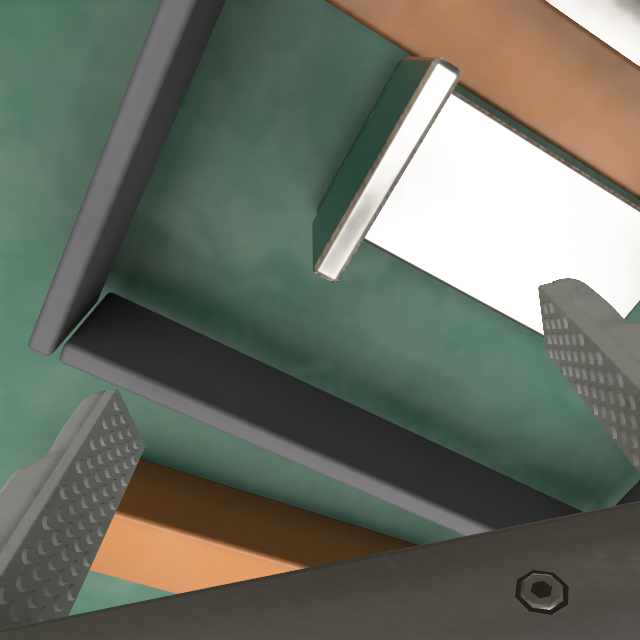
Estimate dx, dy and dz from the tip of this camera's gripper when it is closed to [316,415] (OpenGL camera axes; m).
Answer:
(-0.004, -0.023, -0.066)

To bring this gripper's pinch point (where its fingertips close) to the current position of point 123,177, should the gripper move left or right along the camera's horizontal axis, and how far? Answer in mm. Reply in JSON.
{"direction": "left", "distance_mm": 56}

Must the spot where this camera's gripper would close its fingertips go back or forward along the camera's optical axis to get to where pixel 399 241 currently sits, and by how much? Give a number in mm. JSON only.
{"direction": "forward", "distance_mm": 63}

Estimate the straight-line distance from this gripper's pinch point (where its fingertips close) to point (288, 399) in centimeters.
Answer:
6.9

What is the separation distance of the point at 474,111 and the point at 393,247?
5.4 cm

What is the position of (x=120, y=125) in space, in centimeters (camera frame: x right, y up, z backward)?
(-5.3, 5.1, -15.2)

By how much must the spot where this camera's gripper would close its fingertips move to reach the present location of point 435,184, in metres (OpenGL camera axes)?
(0.039, 0.062, -0.054)

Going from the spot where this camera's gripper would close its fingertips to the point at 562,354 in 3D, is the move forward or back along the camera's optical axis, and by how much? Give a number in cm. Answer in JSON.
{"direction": "back", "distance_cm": 1.8}

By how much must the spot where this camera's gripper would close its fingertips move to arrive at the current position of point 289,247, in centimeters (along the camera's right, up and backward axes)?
(-1.4, 4.1, -7.1)

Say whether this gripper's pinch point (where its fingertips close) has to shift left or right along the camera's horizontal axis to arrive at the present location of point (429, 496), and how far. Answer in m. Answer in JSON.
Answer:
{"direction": "right", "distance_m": 0.038}

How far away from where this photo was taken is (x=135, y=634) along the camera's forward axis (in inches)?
2.45

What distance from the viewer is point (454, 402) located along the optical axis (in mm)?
254

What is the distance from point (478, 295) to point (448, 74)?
0.11 meters

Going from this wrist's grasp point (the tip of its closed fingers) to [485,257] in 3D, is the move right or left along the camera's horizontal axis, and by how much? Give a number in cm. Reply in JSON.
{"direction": "right", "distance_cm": 6.0}

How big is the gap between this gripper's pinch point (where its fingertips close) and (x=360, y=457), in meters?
0.07

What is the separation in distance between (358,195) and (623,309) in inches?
5.57

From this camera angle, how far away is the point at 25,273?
22.6cm

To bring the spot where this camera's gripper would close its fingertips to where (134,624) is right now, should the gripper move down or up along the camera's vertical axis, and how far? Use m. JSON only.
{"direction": "down", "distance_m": 0.020}

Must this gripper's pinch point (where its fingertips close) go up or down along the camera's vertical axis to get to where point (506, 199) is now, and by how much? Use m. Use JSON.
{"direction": "up", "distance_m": 0.057}

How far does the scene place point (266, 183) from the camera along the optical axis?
21.3 cm
